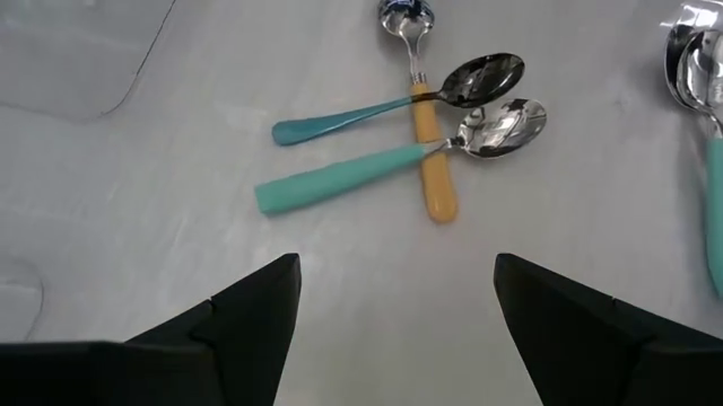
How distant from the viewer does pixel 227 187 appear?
25.1cm

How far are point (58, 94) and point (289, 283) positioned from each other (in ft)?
0.95

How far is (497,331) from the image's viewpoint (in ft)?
0.75

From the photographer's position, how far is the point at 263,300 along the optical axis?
0.252ft

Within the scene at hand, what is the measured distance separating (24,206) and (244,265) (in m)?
0.15

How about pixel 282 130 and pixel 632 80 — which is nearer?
pixel 282 130

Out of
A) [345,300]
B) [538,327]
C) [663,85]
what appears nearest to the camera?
[538,327]

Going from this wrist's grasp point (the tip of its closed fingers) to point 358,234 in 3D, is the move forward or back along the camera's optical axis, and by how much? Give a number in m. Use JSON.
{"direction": "forward", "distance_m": 0.134}

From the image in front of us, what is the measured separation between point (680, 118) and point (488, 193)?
0.550 feet

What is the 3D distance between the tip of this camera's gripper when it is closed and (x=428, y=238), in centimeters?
13.8

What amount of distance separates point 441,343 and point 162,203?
0.20 m

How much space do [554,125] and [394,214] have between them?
14.1 centimetres

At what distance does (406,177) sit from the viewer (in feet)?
0.84

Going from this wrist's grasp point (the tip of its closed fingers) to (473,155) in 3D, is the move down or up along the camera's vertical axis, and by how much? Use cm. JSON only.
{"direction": "up", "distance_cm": 5.4}

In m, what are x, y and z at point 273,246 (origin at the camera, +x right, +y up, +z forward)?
(-0.060, -0.026, 0.240)

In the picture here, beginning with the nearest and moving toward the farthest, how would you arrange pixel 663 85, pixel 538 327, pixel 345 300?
pixel 538 327 < pixel 345 300 < pixel 663 85

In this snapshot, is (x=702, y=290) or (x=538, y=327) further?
(x=702, y=290)

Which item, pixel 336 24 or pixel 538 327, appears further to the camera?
pixel 336 24

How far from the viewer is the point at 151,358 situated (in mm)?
44

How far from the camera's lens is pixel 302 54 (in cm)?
28.5

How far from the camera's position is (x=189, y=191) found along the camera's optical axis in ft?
0.82

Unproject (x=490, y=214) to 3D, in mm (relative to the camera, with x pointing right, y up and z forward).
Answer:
(86, -6, 250)

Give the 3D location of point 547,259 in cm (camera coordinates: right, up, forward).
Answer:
(12.1, -3.6, 24.2)

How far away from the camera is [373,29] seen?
294 mm

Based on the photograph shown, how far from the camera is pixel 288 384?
8.49 inches

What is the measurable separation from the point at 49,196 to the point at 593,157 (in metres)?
0.38

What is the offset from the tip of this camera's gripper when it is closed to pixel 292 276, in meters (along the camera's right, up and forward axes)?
(-0.029, 0.001, -0.015)
